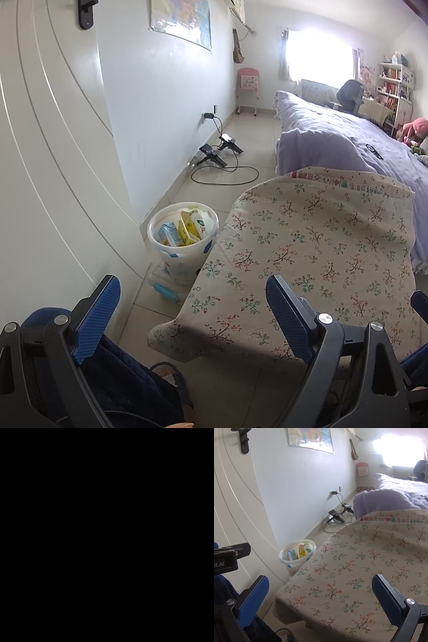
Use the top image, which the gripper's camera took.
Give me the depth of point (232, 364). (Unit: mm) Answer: About 497mm.
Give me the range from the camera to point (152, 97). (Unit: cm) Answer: The camera is 78.2cm from point (152, 97).
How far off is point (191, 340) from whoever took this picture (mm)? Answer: Its depth is about 338mm.
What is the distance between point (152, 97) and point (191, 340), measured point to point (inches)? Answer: 36.4in
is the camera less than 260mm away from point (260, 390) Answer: no
